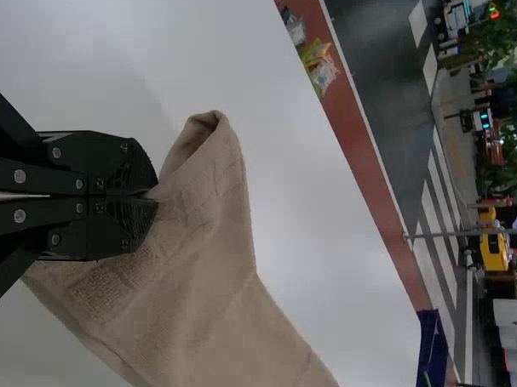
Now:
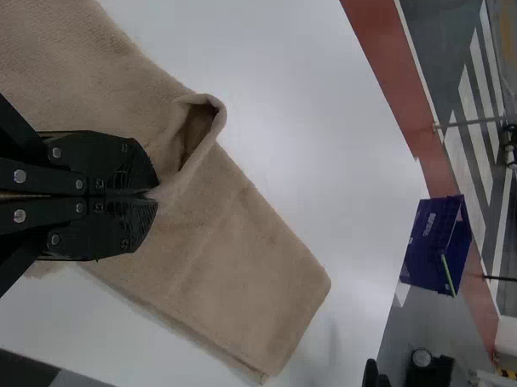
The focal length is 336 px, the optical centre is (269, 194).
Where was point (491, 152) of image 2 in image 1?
[453, 256]
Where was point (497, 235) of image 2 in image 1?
[466, 337]
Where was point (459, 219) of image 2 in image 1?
[436, 332]
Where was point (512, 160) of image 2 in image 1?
[471, 263]
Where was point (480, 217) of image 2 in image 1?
[449, 320]
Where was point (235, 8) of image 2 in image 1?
[318, 239]
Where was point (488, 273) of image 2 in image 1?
[461, 380]
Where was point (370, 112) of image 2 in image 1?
[387, 282]
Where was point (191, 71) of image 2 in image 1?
[298, 293]
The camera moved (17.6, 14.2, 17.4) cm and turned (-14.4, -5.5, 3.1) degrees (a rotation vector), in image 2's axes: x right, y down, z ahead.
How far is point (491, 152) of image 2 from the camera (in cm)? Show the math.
Match in image 1: (453, 256)
Lens distortion: small
Corrected for the turn = (453, 256) rotated by (14.4, 5.5, -3.1) degrees = (496, 161)
Disparity in y = 161 - 152 = 9 px, too small to triangulate
Depth by eye ~ 543.4 cm
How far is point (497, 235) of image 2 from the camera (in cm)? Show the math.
Match in image 1: (466, 337)
Lens distortion: small
Corrected for the turn = (466, 337) rotated by (14.4, 5.5, -3.1) degrees = (502, 239)
Disparity in x = 502 - 497 = 5 px, too small to triangulate
Depth by eye ~ 564.2 cm
